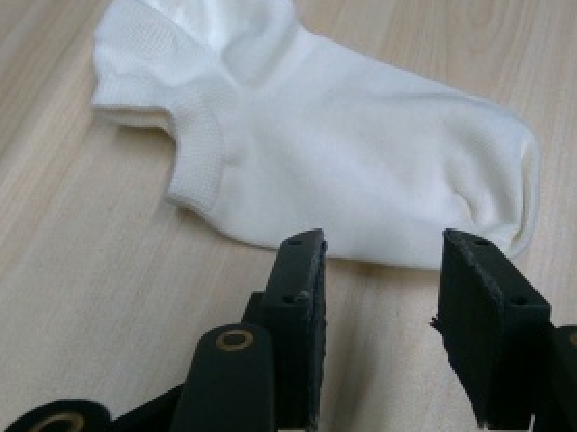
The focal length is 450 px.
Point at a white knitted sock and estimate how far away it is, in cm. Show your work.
Location: (331, 144)
Opposite edges: (96, 32), (518, 251)
Size in the image = sqrt((518 - 96)^2 + (251 - 32)^2) = 475 px
True size ≈ 15.1 cm
Depth = focal length * true size / size in the image = 450 * 15.1 / 475 = 14.3 cm
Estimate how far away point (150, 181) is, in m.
0.145
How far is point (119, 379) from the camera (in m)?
0.126
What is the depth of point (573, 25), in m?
0.192
